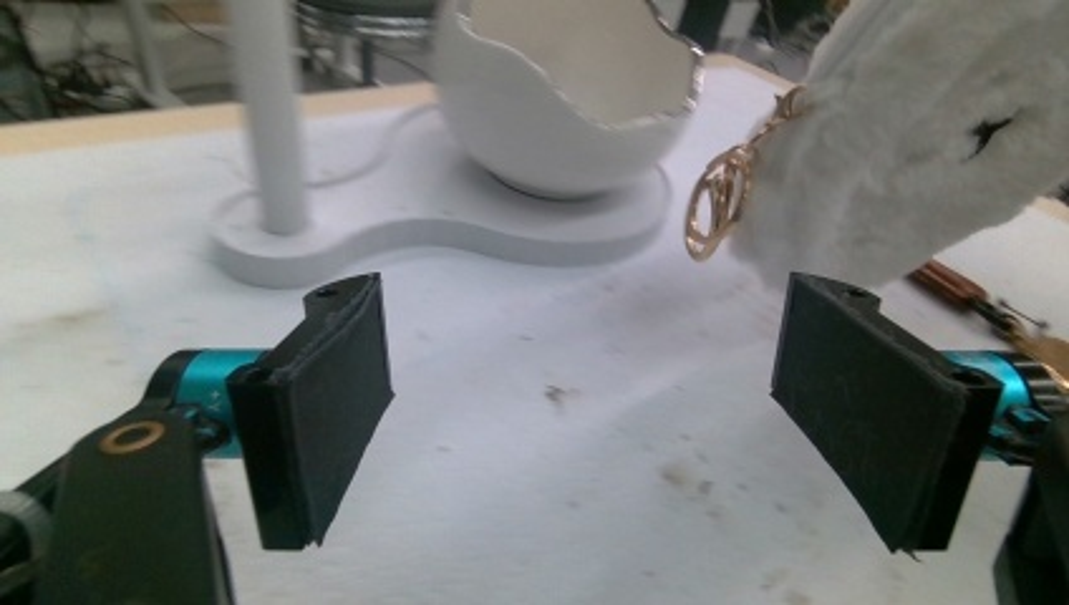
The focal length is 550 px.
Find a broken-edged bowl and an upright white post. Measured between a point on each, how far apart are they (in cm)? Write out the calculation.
Broken-edged bowl: pixel (568, 102), depth: about 22.5 cm
Upright white post: pixel (271, 114), depth: about 19.7 cm
Difference in the image plane: about 11.1 cm
Depth difference = 22.5 - 19.7 = 2.8 cm
Total distance = sqrt(difference in the image plane^2 + depth difference^2) = sqrt(11.1^2 + 2.8^2) = 11.4 cm
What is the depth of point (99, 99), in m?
1.449
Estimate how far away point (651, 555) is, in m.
0.164
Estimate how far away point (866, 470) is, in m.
0.082
